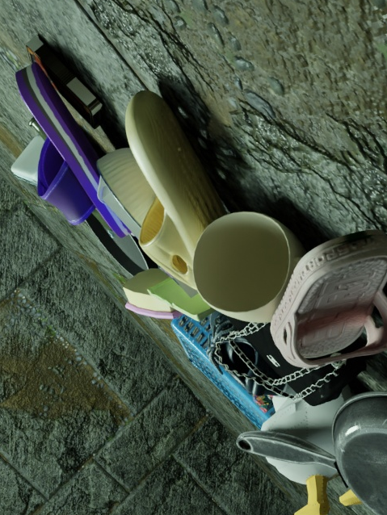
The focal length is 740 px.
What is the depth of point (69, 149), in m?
0.927
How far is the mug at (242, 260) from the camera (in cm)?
69.2
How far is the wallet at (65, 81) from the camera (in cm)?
93.5
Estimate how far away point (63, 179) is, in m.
1.091
